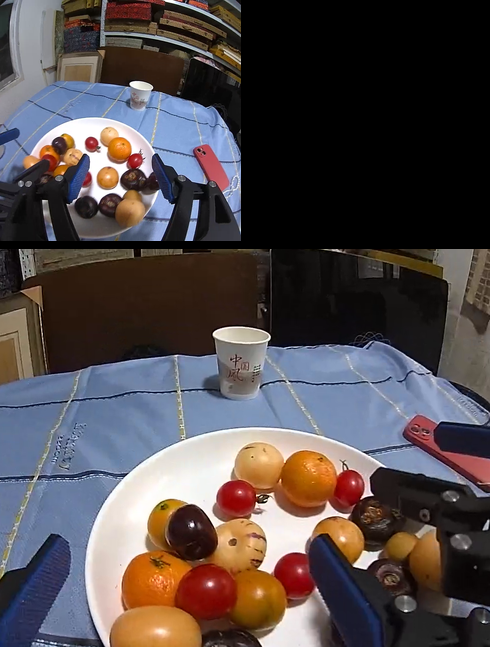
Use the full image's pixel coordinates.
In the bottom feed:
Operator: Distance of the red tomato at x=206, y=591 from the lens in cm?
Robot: Approx. 14.2 centimetres
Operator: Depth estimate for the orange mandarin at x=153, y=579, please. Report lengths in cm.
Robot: Approx. 15.5 centimetres
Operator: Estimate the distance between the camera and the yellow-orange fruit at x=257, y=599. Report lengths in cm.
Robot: Approx. 15.8 centimetres
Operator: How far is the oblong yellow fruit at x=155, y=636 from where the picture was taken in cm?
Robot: Approx. 11.8 centimetres
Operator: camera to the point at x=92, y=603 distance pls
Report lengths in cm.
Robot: Approx. 14.4 centimetres
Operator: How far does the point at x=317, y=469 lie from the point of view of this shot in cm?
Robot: Approx. 24.2 centimetres
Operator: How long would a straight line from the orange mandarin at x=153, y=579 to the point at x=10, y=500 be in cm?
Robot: Approx. 18.9 centimetres
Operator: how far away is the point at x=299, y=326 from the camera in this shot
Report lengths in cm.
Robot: Approx. 116.8 centimetres
